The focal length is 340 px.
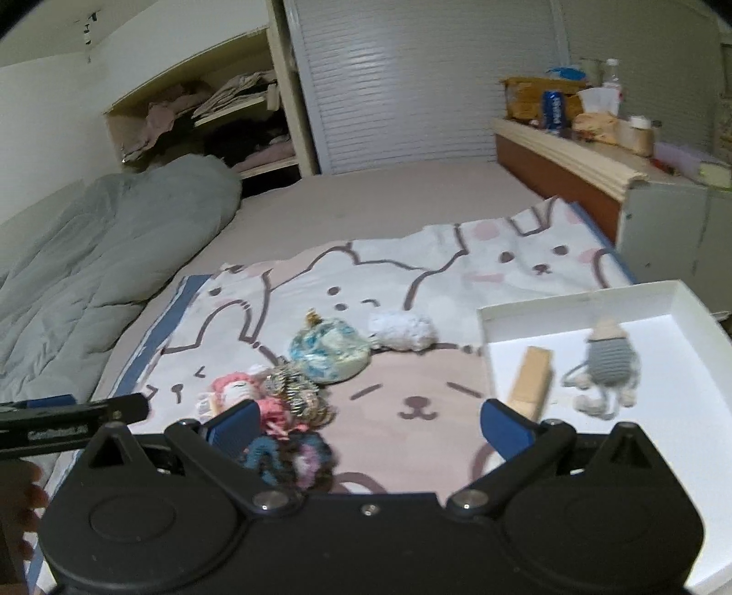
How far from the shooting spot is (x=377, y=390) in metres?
0.34

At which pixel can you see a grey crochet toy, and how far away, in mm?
(611,357), 253 mm

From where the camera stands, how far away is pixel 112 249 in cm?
69.1

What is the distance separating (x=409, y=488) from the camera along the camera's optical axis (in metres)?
0.25

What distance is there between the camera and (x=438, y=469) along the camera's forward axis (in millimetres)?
259

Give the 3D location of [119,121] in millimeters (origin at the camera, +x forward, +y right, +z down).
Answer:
(984, -1108, -851)

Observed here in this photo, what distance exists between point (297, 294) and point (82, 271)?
1.858 ft

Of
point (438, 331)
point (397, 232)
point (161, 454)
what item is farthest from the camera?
point (397, 232)

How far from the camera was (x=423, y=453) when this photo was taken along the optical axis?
0.902ft

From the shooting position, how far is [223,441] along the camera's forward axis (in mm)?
95

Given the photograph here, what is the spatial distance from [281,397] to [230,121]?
1421 millimetres

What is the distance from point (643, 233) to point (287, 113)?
1073 mm

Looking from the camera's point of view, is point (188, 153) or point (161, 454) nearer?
point (161, 454)

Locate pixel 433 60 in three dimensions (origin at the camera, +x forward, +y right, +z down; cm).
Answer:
(87.1, 19.7, -83.9)

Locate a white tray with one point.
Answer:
(677, 412)

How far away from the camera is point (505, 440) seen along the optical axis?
10.4cm

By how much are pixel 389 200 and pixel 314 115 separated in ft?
1.73

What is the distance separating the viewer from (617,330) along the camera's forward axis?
0.841 feet

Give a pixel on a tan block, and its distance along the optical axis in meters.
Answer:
[531,380], 0.258 meters

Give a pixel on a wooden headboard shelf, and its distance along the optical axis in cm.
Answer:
(572, 151), 47.2 cm

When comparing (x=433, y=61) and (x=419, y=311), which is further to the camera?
(x=433, y=61)
